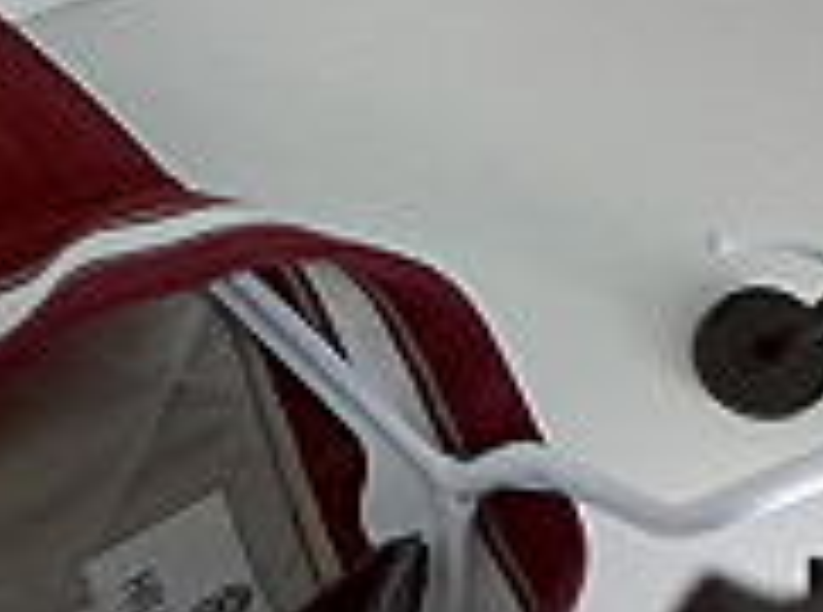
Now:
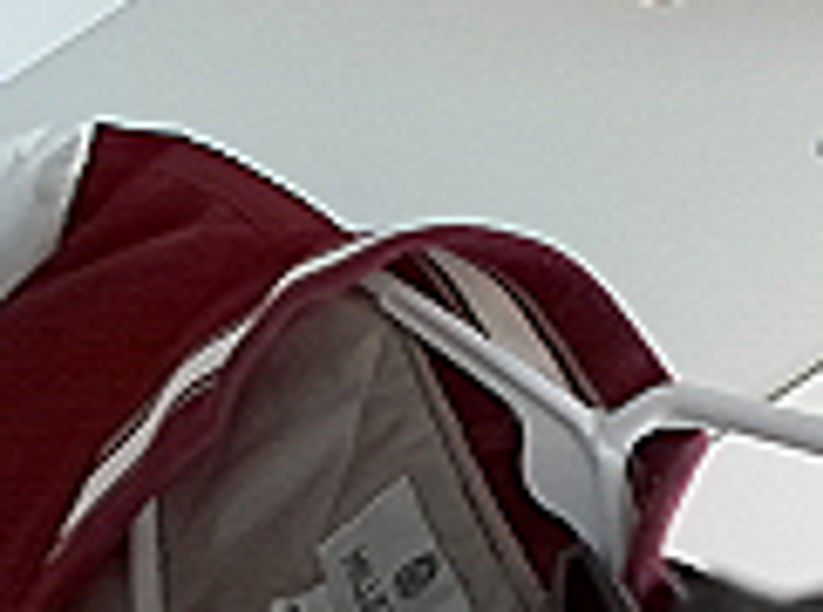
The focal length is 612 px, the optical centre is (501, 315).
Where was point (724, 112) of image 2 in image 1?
[552, 146]
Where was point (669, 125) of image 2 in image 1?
[467, 149]
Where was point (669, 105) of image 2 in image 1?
[475, 119]
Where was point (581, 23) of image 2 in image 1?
out of view
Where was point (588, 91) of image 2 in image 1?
[360, 74]
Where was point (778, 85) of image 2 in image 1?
[639, 125]
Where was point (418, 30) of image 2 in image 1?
out of view
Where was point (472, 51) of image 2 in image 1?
out of view
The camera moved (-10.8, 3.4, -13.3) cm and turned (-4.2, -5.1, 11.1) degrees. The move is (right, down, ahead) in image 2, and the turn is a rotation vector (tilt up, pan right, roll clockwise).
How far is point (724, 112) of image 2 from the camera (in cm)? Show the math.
Same point in image 1: (552, 146)
Lens distortion: small
With the camera's turn undone = (552, 146) rotated by (4.2, 5.1, -11.1) degrees = (570, 83)
Parallax in x = 570 - 724 = -154 px
Pixels from centre = 570 - 501 = 69 px
Depth = (focal length * move right - pixels from centre * move ahead) / parallax = (612 * (-10.8) - 69 * (-13.3)) / (-154) = (-6609.6 - (-917.7)) / (-154) = -5691.9 / (-154) = 37.0 cm
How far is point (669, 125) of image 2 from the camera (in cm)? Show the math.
Same point in image 1: (467, 149)
Lens distortion: small
With the camera's turn undone = (467, 149) rotated by (4.2, 5.1, -11.1) degrees = (485, 105)
Parallax in x = 485 - 669 = -184 px
Pixels from centre = 485 - 501 = -16 px
Depth = (focal length * move right - pixels from centre * move ahead) / parallax = (612 * (-10.8) - (-16) * (-13.3)) / (-184) = (-6609.6 - 212.8) / (-184) = -6822.4 / (-184) = 37.1 cm
